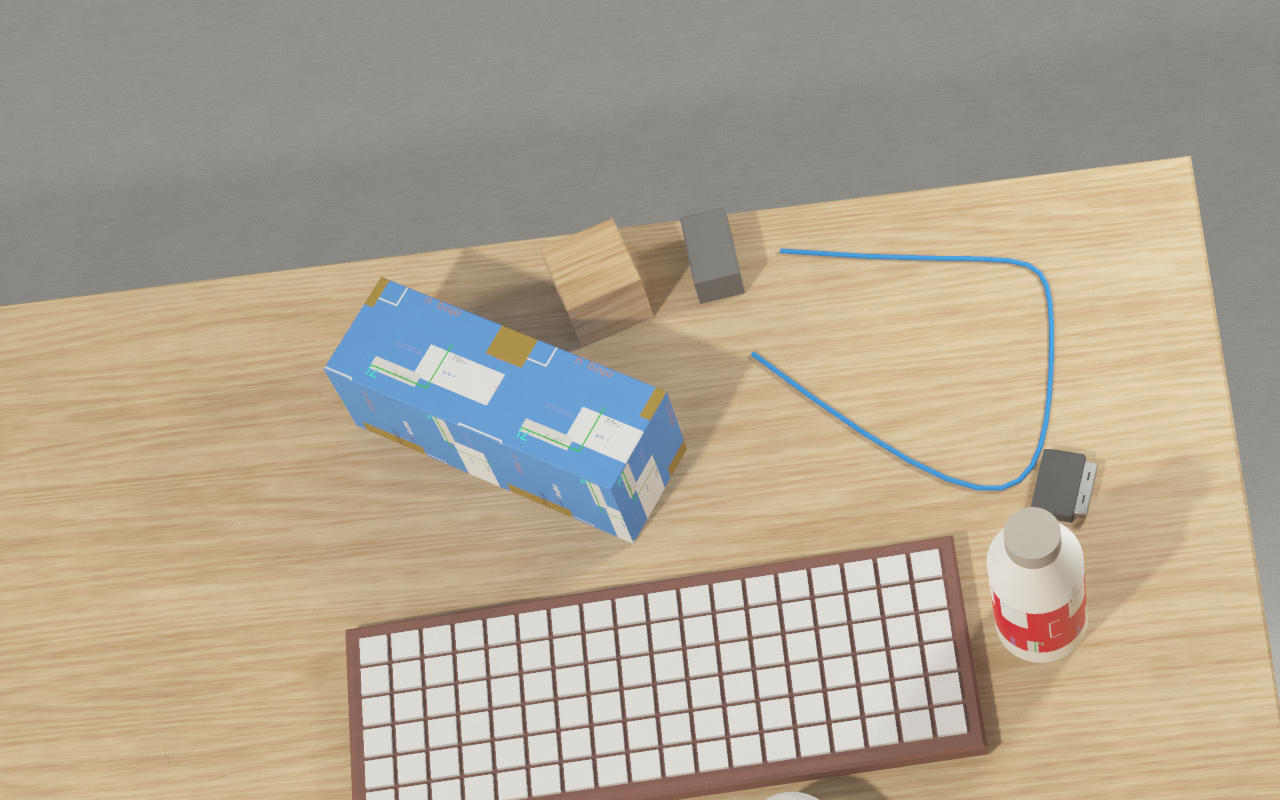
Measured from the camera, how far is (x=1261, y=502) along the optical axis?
231.5 centimetres

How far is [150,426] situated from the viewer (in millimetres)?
1674

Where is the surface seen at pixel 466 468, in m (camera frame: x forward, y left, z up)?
(1.612, 0.104, -0.041)

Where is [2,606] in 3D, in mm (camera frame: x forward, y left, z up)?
(1632, 388, -126)

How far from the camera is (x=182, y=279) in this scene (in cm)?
261.7

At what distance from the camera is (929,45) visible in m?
2.592

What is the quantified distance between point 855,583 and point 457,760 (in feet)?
0.808

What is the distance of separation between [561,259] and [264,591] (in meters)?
0.267

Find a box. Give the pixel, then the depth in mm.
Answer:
(508, 408), 1548 mm

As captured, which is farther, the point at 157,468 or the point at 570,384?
the point at 157,468

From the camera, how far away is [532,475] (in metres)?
1.561

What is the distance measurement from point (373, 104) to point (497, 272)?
3.381 ft

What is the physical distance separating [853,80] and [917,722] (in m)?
1.213

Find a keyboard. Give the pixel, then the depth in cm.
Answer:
[673, 684], 151.4 cm

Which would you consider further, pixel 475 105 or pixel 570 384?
pixel 475 105

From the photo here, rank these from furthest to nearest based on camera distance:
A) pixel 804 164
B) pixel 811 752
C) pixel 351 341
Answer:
1. pixel 804 164
2. pixel 351 341
3. pixel 811 752

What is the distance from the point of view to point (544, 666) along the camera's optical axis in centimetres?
153.3

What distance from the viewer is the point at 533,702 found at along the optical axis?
1527 mm

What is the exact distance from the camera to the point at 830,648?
150.8cm
